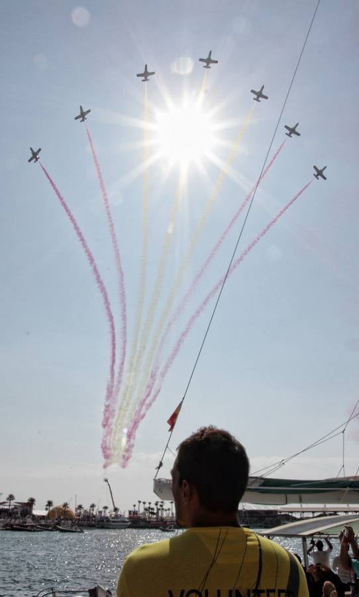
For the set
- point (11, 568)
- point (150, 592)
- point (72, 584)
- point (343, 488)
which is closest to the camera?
point (150, 592)

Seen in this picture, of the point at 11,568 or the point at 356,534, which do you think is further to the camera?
the point at 11,568

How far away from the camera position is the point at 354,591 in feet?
46.5

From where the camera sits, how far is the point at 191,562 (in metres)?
2.22

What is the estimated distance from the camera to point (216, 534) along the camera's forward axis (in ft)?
7.62

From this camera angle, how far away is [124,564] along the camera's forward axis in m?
2.30

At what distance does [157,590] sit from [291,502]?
22301 mm

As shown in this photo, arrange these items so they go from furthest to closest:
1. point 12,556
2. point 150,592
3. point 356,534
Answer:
1. point 12,556
2. point 356,534
3. point 150,592

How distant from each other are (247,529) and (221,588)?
37 cm

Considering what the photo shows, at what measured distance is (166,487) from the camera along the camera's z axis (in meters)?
22.8

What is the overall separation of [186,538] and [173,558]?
12cm

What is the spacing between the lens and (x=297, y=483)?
875 inches

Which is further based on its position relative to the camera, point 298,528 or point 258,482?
point 258,482

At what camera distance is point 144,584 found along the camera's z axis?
2.19 metres

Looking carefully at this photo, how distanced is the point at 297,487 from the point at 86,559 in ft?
204

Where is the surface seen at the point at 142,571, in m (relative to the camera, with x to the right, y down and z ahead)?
(-0.17, 1.26, 2.21)

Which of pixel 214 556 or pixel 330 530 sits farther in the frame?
pixel 330 530

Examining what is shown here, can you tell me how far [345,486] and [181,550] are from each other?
2198 centimetres

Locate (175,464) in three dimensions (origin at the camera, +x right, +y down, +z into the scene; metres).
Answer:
(-0.02, 0.91, 2.61)

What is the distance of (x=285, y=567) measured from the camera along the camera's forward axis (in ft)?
7.75

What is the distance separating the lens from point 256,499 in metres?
21.9

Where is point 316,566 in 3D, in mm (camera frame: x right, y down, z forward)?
(3589, 7030, 12539)

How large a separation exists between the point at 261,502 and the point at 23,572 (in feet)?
138
